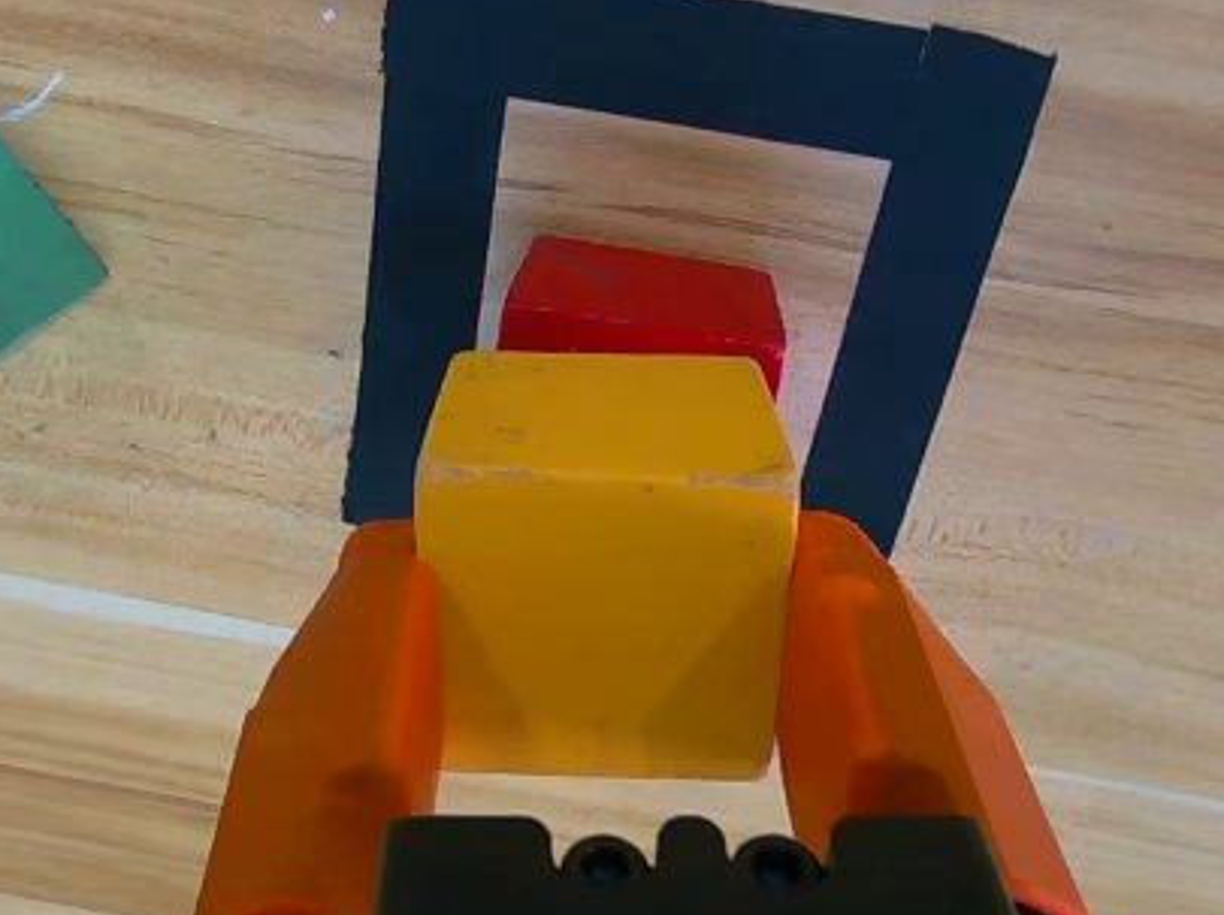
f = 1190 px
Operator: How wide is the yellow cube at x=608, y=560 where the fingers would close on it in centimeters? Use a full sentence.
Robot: The real width of the yellow cube at x=608, y=560 is roughly 4.0 centimeters.
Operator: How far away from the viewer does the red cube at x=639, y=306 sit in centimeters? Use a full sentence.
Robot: The range from the camera to the red cube at x=639, y=306 is 17.2 centimeters.
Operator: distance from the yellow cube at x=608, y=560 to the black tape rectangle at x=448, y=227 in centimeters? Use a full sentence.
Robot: As the crow flies, the yellow cube at x=608, y=560 to the black tape rectangle is 9.1 centimeters.
